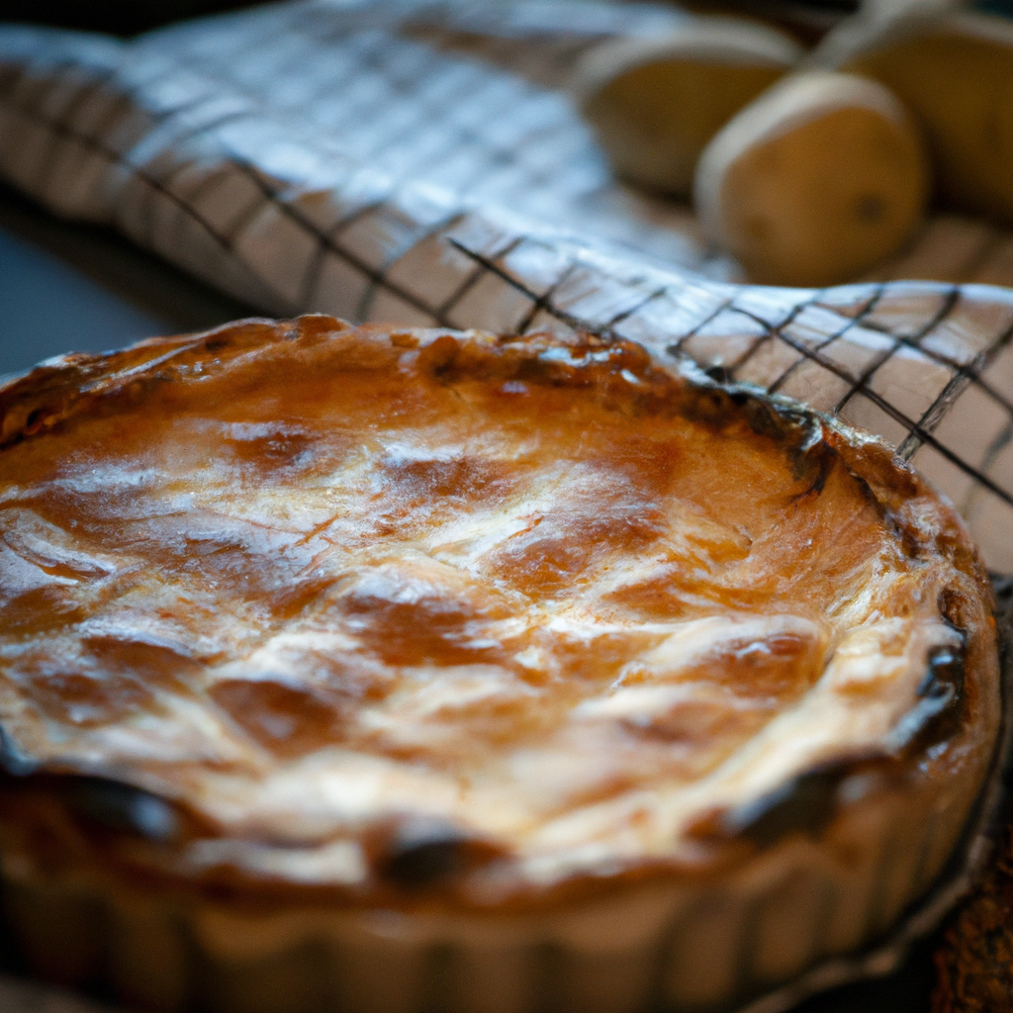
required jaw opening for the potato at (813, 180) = 0.063 metres
